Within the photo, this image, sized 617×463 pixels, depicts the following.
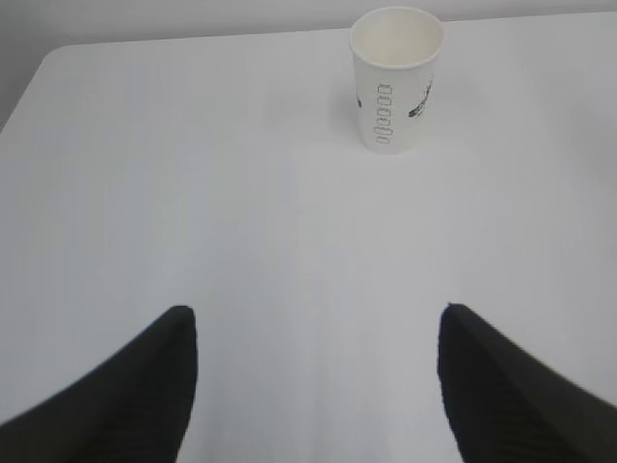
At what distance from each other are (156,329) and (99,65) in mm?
610

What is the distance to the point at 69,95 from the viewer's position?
58.3cm

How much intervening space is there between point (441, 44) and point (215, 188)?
0.806 ft

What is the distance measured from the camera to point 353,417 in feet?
1.09

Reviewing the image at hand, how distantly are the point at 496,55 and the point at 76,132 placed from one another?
0.50 m

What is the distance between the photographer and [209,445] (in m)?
0.33

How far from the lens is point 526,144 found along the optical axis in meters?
0.48

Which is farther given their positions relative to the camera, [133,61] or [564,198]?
[133,61]

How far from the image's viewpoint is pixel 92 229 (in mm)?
453

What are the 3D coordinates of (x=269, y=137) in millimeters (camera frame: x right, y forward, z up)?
(-43, 514, 85)

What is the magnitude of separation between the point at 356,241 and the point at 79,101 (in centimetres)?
38.6

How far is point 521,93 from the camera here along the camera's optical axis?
0.53 meters

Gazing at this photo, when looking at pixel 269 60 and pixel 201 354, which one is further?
pixel 269 60

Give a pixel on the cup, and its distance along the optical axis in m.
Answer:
(395, 78), 0.397 m

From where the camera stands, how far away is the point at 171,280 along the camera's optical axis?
0.41m

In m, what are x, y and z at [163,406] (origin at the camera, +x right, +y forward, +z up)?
(-0.028, 0.092, -0.037)

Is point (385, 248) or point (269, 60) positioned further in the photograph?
point (269, 60)

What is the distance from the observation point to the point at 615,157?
46.2 cm
